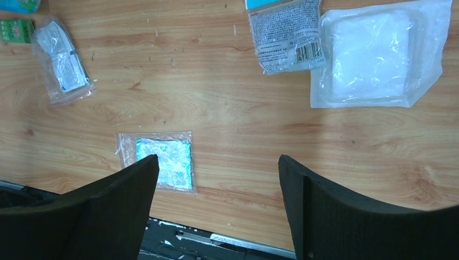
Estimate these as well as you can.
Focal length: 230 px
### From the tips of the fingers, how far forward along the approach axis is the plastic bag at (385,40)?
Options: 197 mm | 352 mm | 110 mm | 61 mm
110 mm

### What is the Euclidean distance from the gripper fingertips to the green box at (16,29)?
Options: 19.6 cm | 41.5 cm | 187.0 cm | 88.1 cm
41.5 cm

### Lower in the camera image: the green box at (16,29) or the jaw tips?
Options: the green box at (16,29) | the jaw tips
the jaw tips

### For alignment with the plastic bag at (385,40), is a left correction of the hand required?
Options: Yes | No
No

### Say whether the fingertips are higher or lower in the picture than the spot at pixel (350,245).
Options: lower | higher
higher

